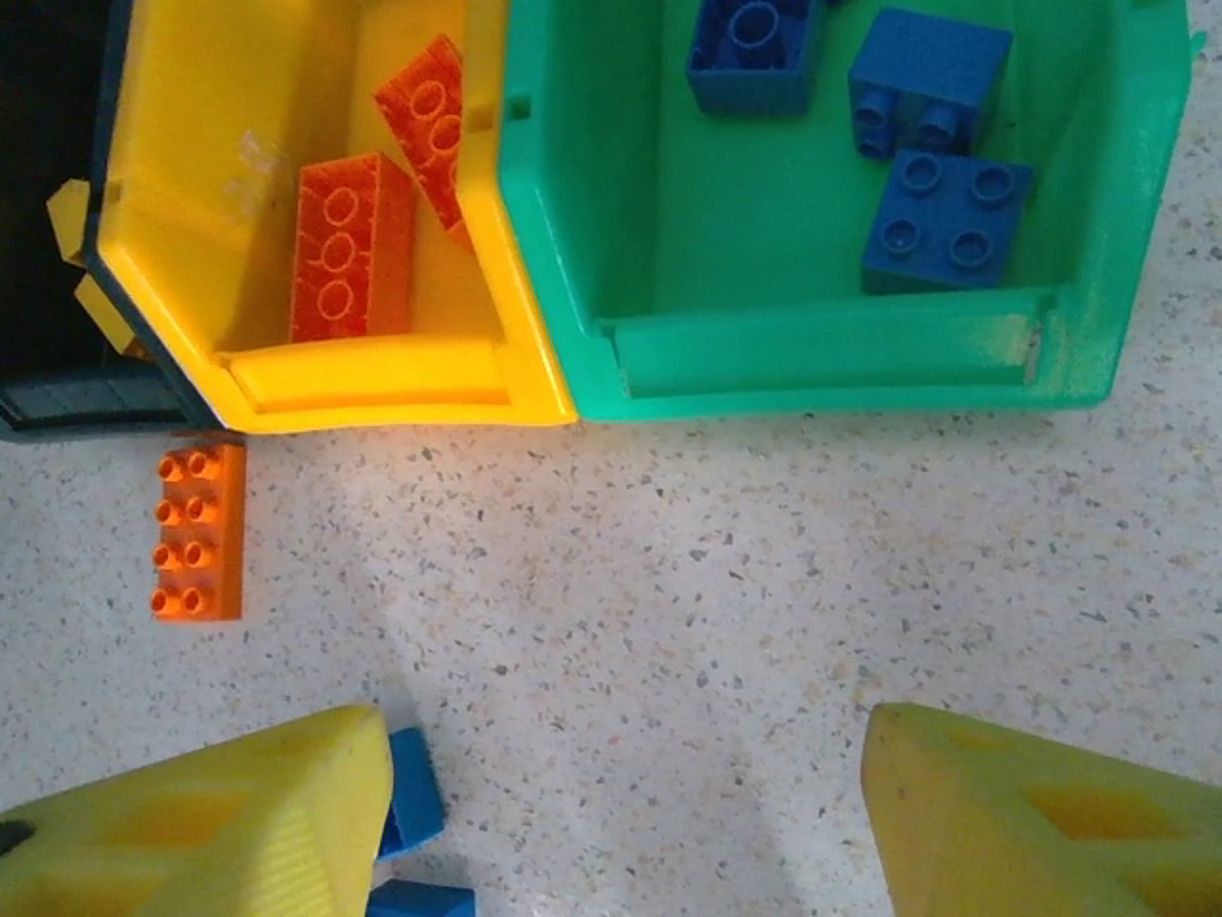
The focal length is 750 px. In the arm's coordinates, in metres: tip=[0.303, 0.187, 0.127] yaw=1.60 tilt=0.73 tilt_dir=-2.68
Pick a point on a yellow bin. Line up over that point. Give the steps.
Yellow bin: at (239, 90)
Spot straight below the gripper: (776, 670)
Error right in the picture ≈ -0.146 m
Error up in the picture ≈ 0.174 m
Picture right, in the arm's axes = (cos(yaw), sin(yaw)) = (cos(1.60), sin(1.60)) = (-0.029, 1.000)
Picture up, in the arm's axes = (-sin(yaw), cos(yaw)) = (-1.000, -0.029)
Move = error right · picture right + error up · picture up = -0.146 · (-0.029, 1.000) + 0.174 · (-1.000, -0.029) = (-0.170, -0.151) m
Target = tip + move = (0.303, 0.187) + (-0.170, -0.151) = (0.133, 0.036) m
Distance to move = √((-0.170)² + (-0.151)²) = 0.227 m
Lined up before moving (within 0.02 m)? 0.227 ≥ 0.02, so no
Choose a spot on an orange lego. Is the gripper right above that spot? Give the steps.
Orange lego: at (354, 201)
Spot straight below the gripper: (776, 670)
Error right in the picture ≈ -0.122 m
Error up in the picture ≈ 0.146 m
Picture right, in the arm's axes = (cos(yaw), sin(yaw)) = (cos(1.60), sin(1.60)) = (-0.029, 1.000)
Picture up, in the arm's axes = (-sin(yaw), cos(yaw)) = (-1.000, -0.029)
Move = error right · picture right + error up · picture up = -0.122 · (-0.029, 1.000) + 0.146 · (-1.000, -0.029) = (-0.142, -0.126) m
Target = tip + move = (0.303, 0.187) + (-0.142, -0.126) = (0.161, 0.061) m
Distance to move = √((-0.142)² + (-0.126)²) = 0.190 m
Lined up (within 0.02 m)? 0.190 ≥ 0.02, so no
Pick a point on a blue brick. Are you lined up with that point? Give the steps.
Blue brick: at (948, 218)
Spot straight below the gripper: (776, 670)
Error right in the picture ≈ 0.050 m
Error up in the picture ≈ 0.107 m
Picture right, in the arm's axes = (cos(yaw), sin(yaw)) = (cos(1.60), sin(1.60)) = (-0.029, 1.000)
Picture up, in the arm's axes = (-sin(yaw), cos(yaw)) = (-1.000, -0.029)
Move = error right · picture right + error up · picture up = 0.050 · (-0.029, 1.000) + 0.107 · (-1.000, -0.029) = (-0.108, 0.047) m
Target = tip + move = (0.303, 0.187) + (-0.108, 0.047) = (0.195, 0.234) m
Distance to move = √((-0.108)² + 0.047²) = 0.118 m
Lined up (within 0.02 m)? 0.118 ≥ 0.02, so no
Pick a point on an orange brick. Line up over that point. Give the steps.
Orange brick: at (422, 96)
Spot straight below the gripper: (776, 670)
Error right in the picture ≈ -0.098 m
Error up in the picture ≈ 0.179 m
Picture right, in the arm's axes = (cos(yaw), sin(yaw)) = (cos(1.60), sin(1.60)) = (-0.029, 1.000)
Picture up, in the arm's axes = (-sin(yaw), cos(yaw)) = (-1.000, -0.029)
Move = error right · picture right + error up · picture up = -0.098 · (-0.029, 1.000) + 0.179 · (-1.000, -0.029) = (-0.176, -0.103) m
Target = tip + move = (0.303, 0.187) + (-0.176, -0.103) = (0.127, 0.084) m
Distance to move = √((-0.176)² + (-0.103)²) = 0.204 m
Lined up before moving (within 0.02 m)? 0.204 ≥ 0.02, so no
